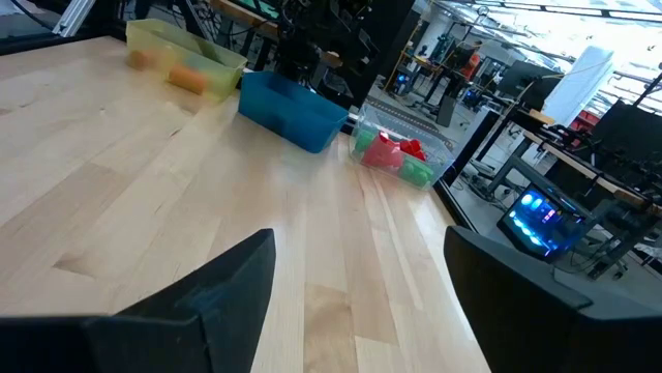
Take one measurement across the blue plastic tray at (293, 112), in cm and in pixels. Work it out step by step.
Physical size: about 18.3 cm
Opposite edges: (241, 85), (335, 135)
Apparent size = sqrt((335 - 241)^2 + (135 - 85)^2) = 106 px
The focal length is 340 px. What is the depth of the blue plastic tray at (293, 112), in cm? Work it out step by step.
Depth = focal length * physical size / apparent size = 340 * 18.3 / 106 = 58.7 cm
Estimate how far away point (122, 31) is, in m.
0.655
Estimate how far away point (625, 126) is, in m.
3.351
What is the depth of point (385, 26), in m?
3.692
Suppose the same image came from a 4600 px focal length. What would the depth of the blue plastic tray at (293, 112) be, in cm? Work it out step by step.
Depth = focal length * physical size / apparent size = 4600 * 18.3 / 106 = 794.2 cm
